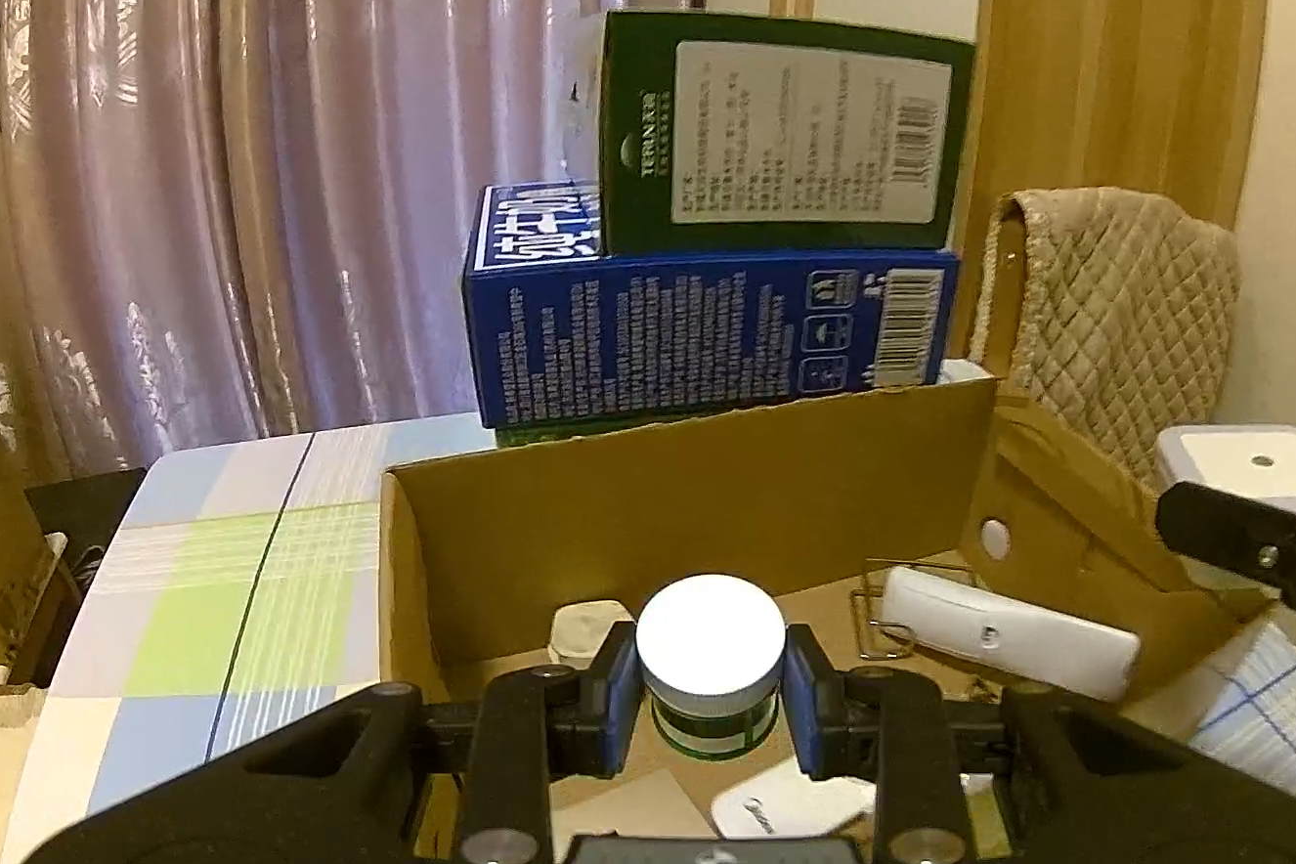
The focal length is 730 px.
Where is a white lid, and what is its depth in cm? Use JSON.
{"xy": [708, 637], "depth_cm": 14.1}
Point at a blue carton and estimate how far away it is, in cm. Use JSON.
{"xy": [577, 333], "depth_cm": 36.7}
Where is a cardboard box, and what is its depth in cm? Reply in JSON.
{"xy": [778, 496], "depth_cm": 38.0}
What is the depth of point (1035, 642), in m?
0.34
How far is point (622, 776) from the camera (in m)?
0.32
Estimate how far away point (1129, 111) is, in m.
0.63
